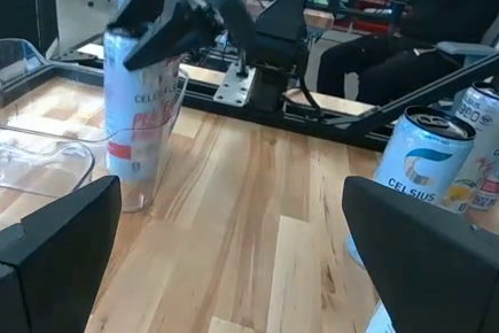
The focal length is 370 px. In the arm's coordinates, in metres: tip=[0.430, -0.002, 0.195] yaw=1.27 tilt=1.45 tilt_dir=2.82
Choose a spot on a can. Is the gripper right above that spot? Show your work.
Can: pixel (134, 116)
Going straight down, the gripper lands: below the image
Offset right in the image ≈ -0.061 m
Offset up in the image ≈ 0.214 m
Image right, in the arm's axes = (cos(yaw), sin(yaw)) = (cos(1.27), sin(1.27)) = (0.296, 0.955)
Image up, in the arm's axes = (-sin(yaw), cos(yaw)) = (-0.955, 0.296)
Move = offset right * image right + offset up * image up = -0.061 * (0.296, 0.955) + 0.214 * (-0.955, 0.296) = (-0.222, 0.005) m
Target = tip + move = (0.430, -0.002) + (-0.222, 0.005) = (0.208, 0.003) m
Distance to move = sqrt((-0.222)^2 + 0.005^2) = 0.222 m
Lined up (within 0.02 m)? 0.222 >= 0.02, so no
